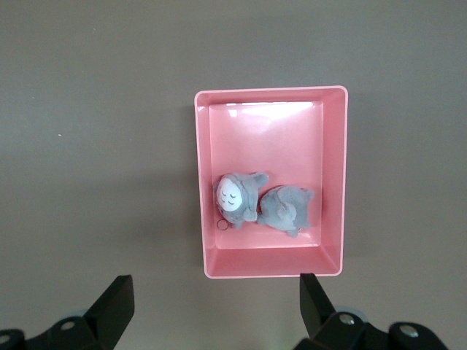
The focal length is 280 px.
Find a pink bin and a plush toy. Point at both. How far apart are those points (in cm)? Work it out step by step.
Pink bin: pixel (286, 133), depth ~ 54.8 cm
Plush toy: pixel (284, 204), depth ~ 49.4 cm
Difference in the image plane ~ 13.4 cm
Depth difference = 54.8 - 49.4 = 5.4 cm
Total distance = sqrt(difference in the image plane**2 + depth difference**2) = sqrt(13.4**2 + 5.4**2) = 14.4 cm
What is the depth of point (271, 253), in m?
0.57
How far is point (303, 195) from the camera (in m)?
0.52
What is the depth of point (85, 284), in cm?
61.7
